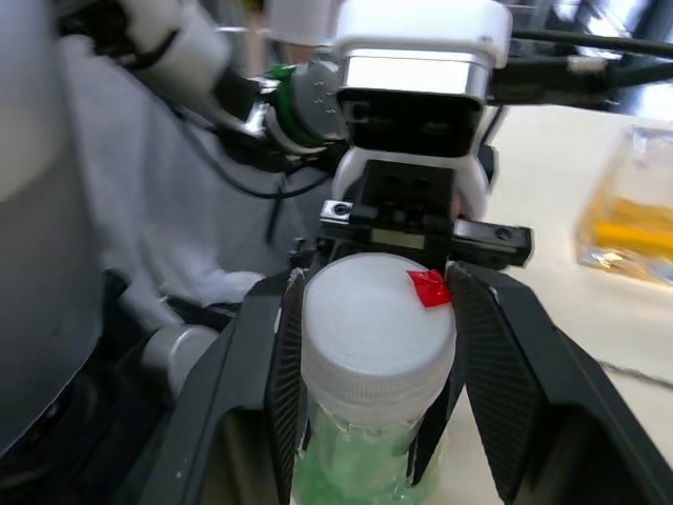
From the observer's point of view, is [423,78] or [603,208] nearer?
[423,78]

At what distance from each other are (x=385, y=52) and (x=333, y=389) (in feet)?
0.29

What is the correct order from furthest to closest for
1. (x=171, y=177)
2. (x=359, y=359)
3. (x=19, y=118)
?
(x=171, y=177) → (x=19, y=118) → (x=359, y=359)

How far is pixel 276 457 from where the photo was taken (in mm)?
63

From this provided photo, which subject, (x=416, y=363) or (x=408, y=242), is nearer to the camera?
(x=416, y=363)

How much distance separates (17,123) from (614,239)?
43.5 centimetres

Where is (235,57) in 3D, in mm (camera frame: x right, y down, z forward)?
(-77, -149, 319)

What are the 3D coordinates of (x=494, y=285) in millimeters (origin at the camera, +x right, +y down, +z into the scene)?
(30, 7, 76)

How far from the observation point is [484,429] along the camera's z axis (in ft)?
0.26

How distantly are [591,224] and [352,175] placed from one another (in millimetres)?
302

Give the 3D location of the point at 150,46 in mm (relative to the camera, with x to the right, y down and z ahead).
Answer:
(-121, -133, 270)

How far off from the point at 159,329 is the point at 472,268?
16.88 inches

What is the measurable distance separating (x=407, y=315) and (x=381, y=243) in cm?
5.1

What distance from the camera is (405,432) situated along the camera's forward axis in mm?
116

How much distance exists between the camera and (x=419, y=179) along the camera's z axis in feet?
0.49

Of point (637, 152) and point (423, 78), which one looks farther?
point (637, 152)

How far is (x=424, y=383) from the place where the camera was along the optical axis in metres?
0.10

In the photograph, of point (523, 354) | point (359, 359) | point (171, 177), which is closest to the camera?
point (523, 354)

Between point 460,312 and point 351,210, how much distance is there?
6.5cm

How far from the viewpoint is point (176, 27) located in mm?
270

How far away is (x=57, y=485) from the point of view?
321 millimetres

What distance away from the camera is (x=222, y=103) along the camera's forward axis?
0.32m

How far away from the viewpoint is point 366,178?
0.514 feet
